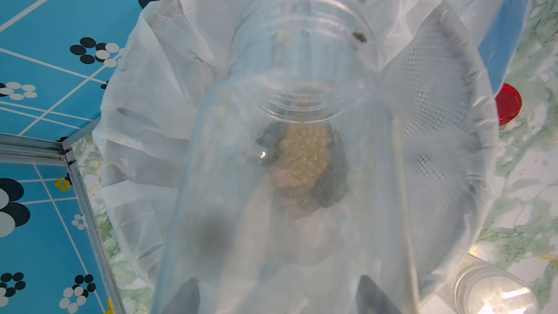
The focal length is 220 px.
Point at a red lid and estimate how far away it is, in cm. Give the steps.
Location: (507, 98)
Endpoints: (505, 84), (511, 119)
Span in pixels = √((511 − 505)² + (119 − 84)²) = 36 px
Real span ≈ 4.4 cm
Distance from the camera = focal length × real span ÷ span in pixels = 220 × 4.4 ÷ 36 = 26.9 cm
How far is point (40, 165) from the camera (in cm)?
42.2
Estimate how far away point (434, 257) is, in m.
0.115
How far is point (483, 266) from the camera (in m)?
0.302
